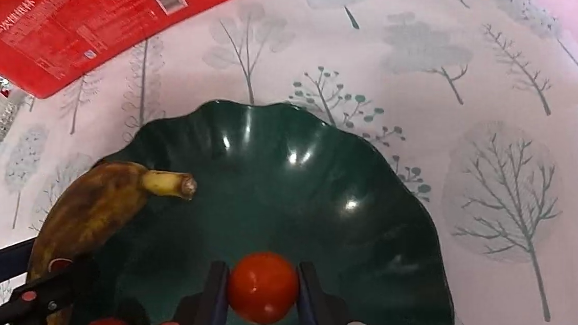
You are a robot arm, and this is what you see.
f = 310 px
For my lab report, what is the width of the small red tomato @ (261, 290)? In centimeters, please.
2.5
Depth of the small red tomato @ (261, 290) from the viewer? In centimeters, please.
10.2
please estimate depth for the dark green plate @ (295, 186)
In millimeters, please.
164
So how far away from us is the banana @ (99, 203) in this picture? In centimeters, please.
13.9
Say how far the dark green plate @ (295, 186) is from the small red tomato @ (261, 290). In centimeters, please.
7.4
